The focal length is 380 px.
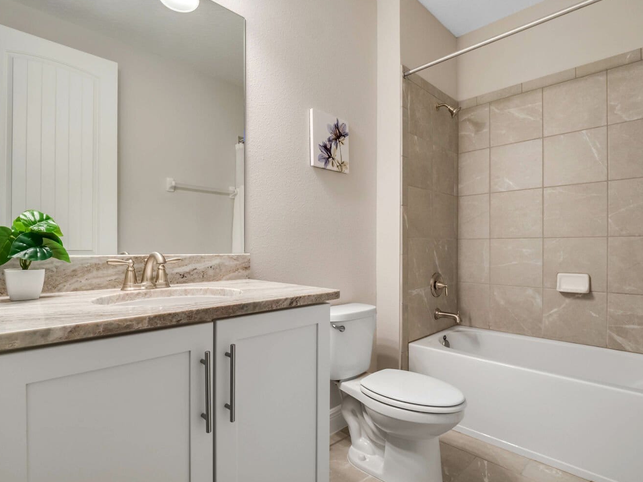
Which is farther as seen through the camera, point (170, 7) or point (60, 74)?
point (170, 7)

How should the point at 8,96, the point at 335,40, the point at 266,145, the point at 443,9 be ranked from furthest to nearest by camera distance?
the point at 443,9
the point at 335,40
the point at 266,145
the point at 8,96

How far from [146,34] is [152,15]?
8 centimetres

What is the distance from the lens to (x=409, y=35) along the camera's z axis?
7.70ft

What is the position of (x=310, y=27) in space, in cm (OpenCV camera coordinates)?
(-6, -110, 193)

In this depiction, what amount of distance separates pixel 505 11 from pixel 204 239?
2.51 metres

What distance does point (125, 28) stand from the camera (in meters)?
1.30

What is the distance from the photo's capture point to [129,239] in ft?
4.23

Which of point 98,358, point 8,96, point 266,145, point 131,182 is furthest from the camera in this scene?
point 266,145

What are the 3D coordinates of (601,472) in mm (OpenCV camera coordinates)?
(1177, 974, 1615)

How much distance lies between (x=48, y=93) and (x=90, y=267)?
54cm

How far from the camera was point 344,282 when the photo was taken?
212 centimetres

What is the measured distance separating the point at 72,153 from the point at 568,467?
2.33 meters

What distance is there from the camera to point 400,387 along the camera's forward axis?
62.8 inches

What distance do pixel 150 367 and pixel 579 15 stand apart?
2.96m

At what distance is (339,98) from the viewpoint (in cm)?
210

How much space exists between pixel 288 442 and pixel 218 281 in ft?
2.19

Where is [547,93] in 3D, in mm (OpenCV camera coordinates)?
(1440, -942, 2438)

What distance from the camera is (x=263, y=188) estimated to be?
1698 mm

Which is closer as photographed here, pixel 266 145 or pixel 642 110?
pixel 266 145

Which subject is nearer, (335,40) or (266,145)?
(266,145)

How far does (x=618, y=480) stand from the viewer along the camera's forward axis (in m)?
1.57

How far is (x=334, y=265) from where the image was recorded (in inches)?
80.6
